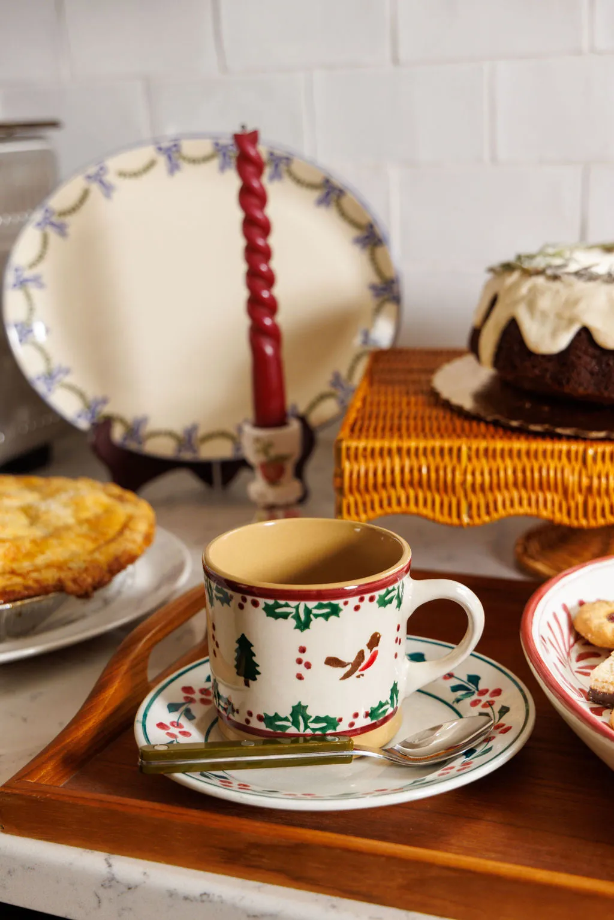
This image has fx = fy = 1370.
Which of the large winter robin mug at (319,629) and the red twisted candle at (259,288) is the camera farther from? The red twisted candle.
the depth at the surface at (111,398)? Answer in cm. Estimated at 106.6cm.
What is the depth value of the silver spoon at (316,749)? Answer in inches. I'd say 23.0in.
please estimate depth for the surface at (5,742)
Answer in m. The depth is 0.683m.
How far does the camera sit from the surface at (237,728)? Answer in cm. Roughly 61.1cm.
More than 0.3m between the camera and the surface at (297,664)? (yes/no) yes
